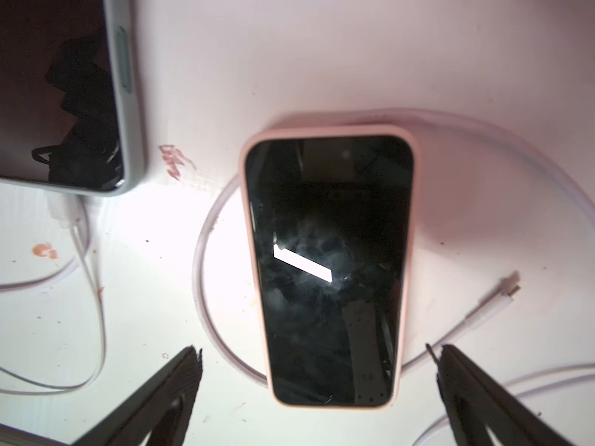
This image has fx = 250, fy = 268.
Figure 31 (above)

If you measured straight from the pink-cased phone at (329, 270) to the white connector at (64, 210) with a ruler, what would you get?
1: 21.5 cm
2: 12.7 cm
2: 12.7 cm
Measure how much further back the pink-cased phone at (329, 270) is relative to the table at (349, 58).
2.1 cm
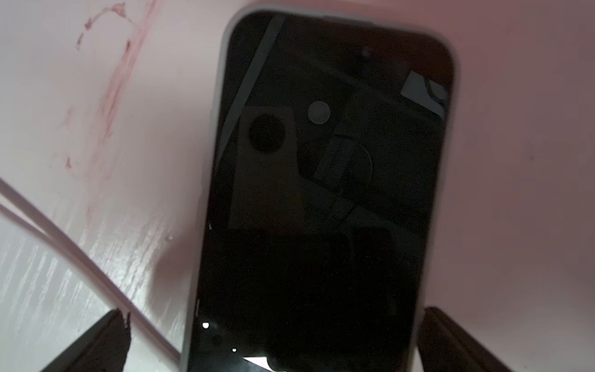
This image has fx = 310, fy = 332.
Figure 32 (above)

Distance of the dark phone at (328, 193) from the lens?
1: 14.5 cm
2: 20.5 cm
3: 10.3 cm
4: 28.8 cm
3: 10.3 cm
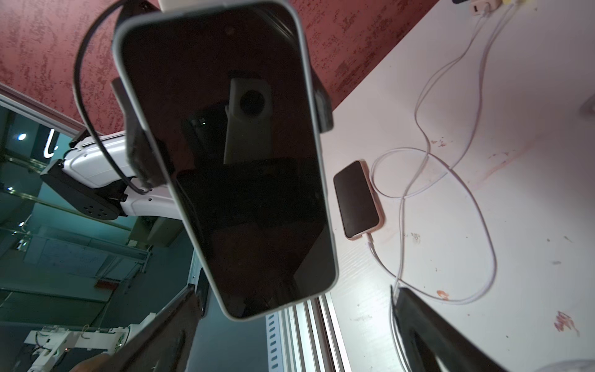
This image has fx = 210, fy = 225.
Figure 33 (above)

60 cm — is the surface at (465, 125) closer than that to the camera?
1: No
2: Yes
2: Yes
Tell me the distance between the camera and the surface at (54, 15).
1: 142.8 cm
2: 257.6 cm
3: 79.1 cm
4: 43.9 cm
4: 43.9 cm
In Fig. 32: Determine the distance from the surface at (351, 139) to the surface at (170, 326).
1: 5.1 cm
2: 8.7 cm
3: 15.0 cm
2: 8.7 cm
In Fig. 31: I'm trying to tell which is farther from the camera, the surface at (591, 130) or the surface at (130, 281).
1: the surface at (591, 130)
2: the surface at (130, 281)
2: the surface at (130, 281)
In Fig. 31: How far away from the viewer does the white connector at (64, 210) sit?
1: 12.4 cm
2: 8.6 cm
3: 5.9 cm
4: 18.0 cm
1: 12.4 cm
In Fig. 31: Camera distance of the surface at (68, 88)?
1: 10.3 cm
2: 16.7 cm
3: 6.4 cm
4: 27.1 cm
1: 10.3 cm
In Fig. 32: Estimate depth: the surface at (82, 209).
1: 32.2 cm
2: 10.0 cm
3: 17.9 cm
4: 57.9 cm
2: 10.0 cm
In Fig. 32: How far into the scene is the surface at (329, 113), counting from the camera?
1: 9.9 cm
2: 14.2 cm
1: 9.9 cm
